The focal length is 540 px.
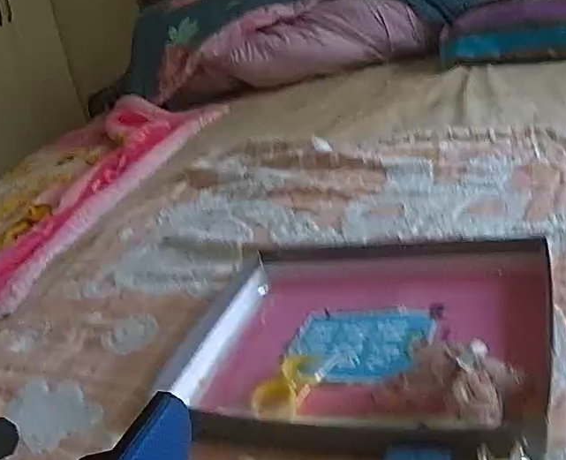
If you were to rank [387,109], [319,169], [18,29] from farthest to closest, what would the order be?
[18,29]
[387,109]
[319,169]

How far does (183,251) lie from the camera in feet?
2.36

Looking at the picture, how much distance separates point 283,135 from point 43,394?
70.8 cm

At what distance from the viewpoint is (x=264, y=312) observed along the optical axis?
541mm

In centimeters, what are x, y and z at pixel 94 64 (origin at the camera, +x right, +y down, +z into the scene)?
(-110.6, -92.3, 287.3)

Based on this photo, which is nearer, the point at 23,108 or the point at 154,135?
the point at 154,135

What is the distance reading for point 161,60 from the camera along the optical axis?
1.49 metres

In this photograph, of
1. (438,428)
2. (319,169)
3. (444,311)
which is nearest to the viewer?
(438,428)

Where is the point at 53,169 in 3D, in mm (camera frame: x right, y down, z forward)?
(-652, -168, 1423)

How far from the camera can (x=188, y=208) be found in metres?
0.84

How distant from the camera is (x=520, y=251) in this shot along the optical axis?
462 millimetres

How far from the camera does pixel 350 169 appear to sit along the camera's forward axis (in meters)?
0.80

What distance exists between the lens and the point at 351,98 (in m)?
1.22

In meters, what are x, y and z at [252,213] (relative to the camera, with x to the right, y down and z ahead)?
(-0.044, -0.023, 0.760)

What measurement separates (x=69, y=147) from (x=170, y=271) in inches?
44.25

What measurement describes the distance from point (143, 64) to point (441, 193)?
1.17 meters

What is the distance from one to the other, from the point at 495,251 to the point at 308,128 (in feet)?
2.15

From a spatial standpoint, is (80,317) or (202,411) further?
(80,317)

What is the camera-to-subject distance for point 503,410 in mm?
305

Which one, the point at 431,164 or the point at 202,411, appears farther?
the point at 431,164

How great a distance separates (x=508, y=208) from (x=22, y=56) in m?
2.81

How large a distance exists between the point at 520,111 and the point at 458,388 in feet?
2.29

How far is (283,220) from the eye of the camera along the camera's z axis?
2.339ft
